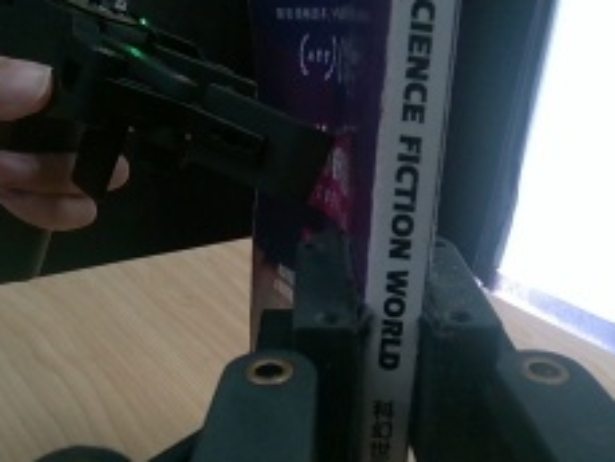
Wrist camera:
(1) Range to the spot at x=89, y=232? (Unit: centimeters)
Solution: Depth: 128.5 centimeters.
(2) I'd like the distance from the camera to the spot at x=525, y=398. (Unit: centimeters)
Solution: Maybe 6.3 centimeters.
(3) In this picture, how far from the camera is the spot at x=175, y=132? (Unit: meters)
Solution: The depth is 0.169 meters.
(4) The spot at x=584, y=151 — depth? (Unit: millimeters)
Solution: Looks like 1754 millimeters.
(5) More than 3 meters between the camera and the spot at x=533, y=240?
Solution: no
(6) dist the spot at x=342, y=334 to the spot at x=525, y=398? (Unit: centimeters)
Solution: 2.2 centimeters
